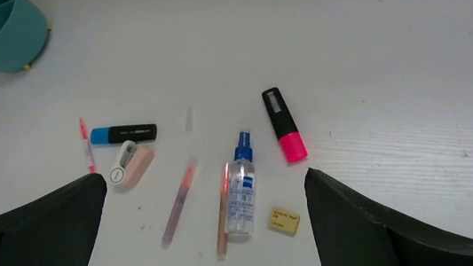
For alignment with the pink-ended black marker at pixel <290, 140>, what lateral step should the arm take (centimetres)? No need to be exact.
right by 10cm
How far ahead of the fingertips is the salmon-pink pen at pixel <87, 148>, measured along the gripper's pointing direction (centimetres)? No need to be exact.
around 25cm
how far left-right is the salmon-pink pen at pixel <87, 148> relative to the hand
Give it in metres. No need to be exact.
left by 0.19m
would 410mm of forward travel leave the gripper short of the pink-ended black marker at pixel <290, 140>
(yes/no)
no
